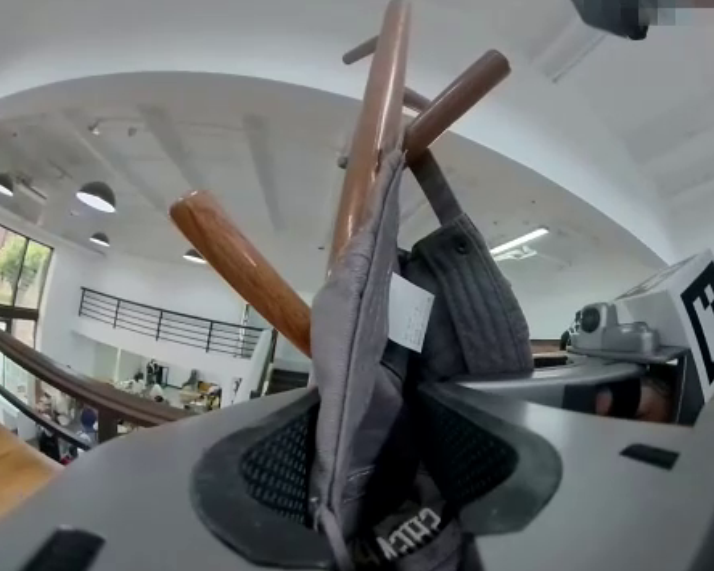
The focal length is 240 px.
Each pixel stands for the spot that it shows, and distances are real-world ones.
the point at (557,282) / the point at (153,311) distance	32.8 ft
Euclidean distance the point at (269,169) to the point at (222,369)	17.4 ft
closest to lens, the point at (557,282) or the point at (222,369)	The point at (557,282)
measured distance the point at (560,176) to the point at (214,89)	5.7 ft
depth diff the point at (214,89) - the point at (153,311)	-16.4 ft
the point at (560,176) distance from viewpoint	3.3 ft
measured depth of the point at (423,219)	14.5 ft
